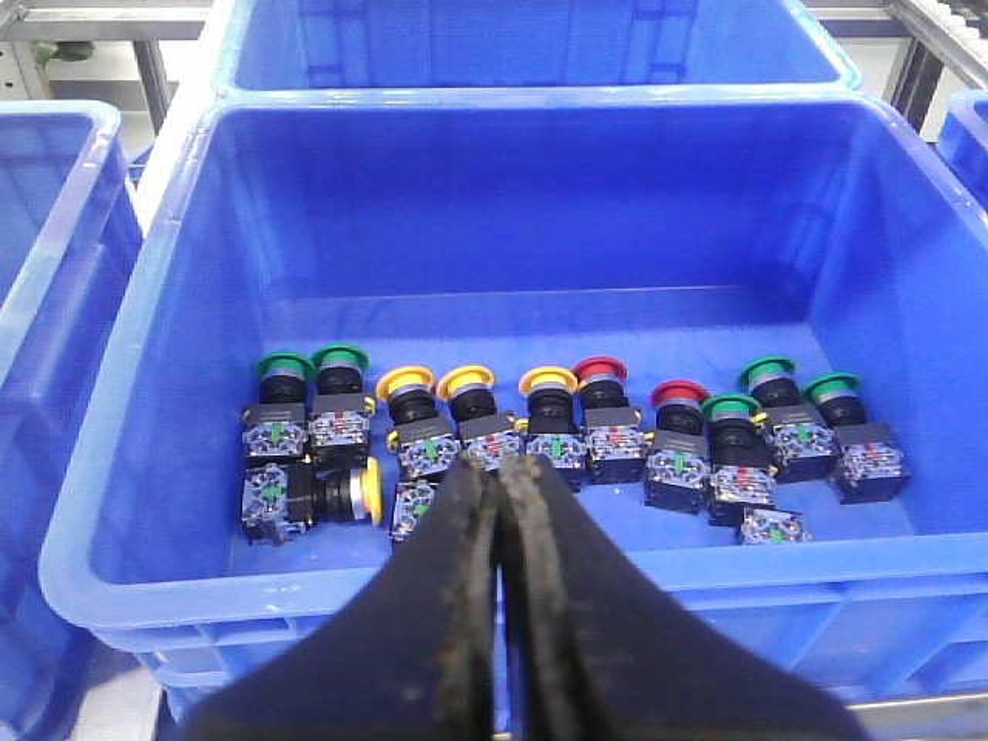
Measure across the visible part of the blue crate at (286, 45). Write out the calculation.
Actual span ≈ 41.9 cm
Edges: (224, 47), (832, 41)
Span in pixels = √((832 - 224)² + (47 - 41)²) = 608 px
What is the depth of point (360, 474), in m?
0.429
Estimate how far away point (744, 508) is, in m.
0.428
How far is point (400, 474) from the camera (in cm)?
44.5
